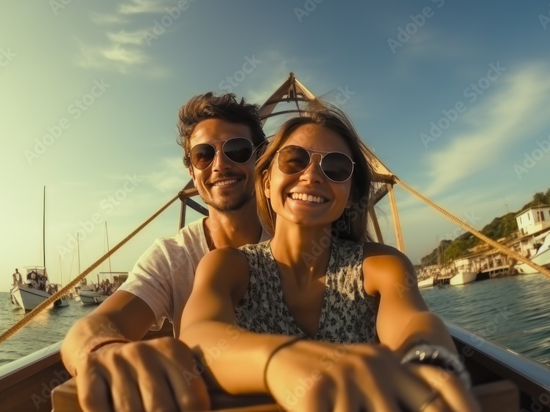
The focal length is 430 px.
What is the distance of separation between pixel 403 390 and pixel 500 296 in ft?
93.7

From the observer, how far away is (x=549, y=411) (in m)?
1.43

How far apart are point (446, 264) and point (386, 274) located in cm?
6397

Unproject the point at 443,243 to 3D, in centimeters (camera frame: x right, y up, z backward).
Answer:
(2662, -598, -6907)

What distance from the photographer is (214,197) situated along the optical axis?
2.70 m

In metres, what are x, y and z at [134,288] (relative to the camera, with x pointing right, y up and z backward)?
(-0.70, -0.41, -2.12)

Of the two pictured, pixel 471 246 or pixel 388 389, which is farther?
pixel 471 246

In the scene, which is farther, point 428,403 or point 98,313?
point 98,313

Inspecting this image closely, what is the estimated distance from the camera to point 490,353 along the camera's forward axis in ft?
6.10

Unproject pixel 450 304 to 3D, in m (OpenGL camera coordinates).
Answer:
(10.46, -5.87, -26.12)

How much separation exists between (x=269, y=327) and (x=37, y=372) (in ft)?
5.37

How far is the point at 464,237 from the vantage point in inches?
2636

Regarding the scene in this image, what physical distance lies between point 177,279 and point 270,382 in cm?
168

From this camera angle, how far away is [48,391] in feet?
7.57

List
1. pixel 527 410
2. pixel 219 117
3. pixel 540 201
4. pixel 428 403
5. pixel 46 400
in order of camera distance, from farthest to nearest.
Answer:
pixel 540 201 > pixel 219 117 > pixel 46 400 > pixel 527 410 > pixel 428 403

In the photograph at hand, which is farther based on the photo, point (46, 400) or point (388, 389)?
point (46, 400)

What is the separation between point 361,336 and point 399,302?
0.31 meters

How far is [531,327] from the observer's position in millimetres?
12346

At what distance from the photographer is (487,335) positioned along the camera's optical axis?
12439mm

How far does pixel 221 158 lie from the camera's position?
106 inches

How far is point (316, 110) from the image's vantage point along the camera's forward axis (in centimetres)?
177

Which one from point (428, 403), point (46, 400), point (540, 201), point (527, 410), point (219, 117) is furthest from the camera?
point (540, 201)

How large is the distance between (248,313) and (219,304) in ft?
1.09
